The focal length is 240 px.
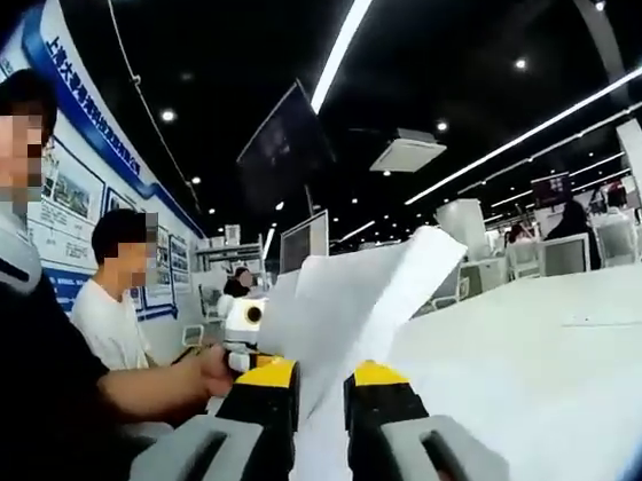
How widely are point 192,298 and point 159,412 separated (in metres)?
4.20

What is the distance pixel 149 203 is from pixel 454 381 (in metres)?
3.23

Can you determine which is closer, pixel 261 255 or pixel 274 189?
pixel 274 189

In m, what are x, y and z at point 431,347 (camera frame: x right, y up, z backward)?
(0.216, -0.206, -0.401)

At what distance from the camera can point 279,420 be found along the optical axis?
0.211 feet

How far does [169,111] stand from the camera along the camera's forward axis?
1.78 metres

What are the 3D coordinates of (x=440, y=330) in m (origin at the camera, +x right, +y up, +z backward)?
(0.286, -0.212, -0.496)

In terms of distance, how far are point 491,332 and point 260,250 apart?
4641 millimetres

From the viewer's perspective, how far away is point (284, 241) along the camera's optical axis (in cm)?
103.8

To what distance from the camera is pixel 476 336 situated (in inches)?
15.07

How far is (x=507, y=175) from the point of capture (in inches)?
173.39

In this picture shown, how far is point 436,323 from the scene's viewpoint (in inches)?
22.08

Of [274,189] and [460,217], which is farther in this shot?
[460,217]

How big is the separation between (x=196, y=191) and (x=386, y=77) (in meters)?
3.75

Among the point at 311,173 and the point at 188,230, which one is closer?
the point at 311,173

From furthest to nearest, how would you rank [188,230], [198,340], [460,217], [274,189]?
[460,217]
[188,230]
[198,340]
[274,189]

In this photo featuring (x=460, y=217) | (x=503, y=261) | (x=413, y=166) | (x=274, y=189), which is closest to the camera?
(x=274, y=189)

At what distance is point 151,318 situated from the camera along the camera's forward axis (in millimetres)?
2074

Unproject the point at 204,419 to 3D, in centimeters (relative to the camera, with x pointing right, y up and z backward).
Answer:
(-4.0, -6.1, -5.9)

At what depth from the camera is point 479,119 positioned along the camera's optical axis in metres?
2.77

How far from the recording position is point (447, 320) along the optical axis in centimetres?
56.8

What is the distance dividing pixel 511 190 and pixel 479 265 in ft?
13.26

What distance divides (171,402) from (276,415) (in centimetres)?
35.3
